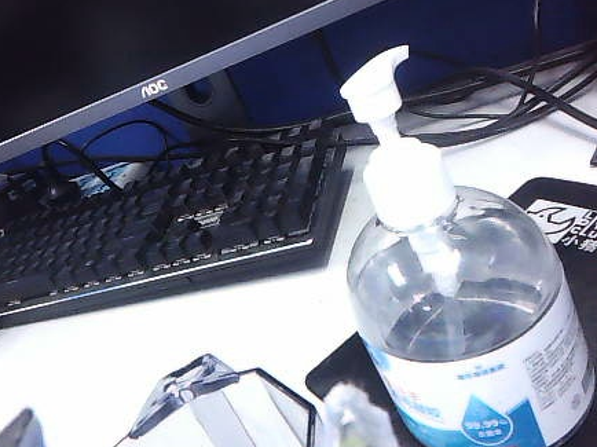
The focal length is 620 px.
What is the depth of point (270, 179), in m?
0.472
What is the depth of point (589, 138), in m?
0.425
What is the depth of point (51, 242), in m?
0.587
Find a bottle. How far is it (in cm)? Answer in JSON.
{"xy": [471, 330], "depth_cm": 22.9}
